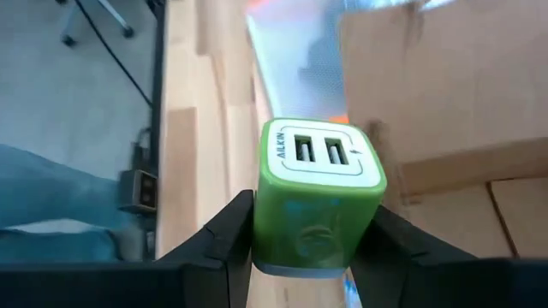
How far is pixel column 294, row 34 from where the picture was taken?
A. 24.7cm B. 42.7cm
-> B
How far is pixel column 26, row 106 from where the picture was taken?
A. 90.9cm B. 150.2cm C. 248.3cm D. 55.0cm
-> B
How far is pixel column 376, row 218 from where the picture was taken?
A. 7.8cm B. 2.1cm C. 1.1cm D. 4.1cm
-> A
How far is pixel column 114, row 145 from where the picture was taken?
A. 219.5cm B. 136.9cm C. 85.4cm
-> B
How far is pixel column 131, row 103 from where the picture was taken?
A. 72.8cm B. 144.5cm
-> B
